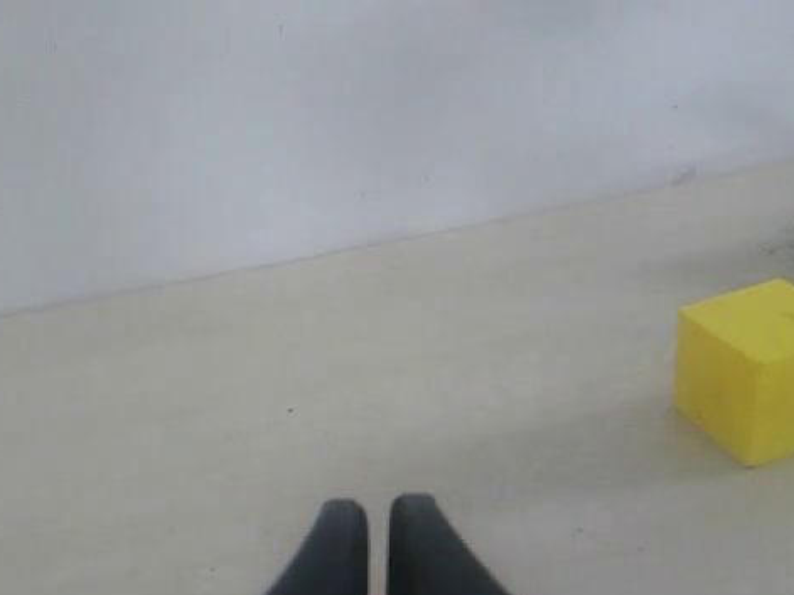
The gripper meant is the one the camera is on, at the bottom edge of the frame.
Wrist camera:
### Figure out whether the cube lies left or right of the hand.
right

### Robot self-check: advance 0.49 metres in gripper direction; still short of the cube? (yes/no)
no

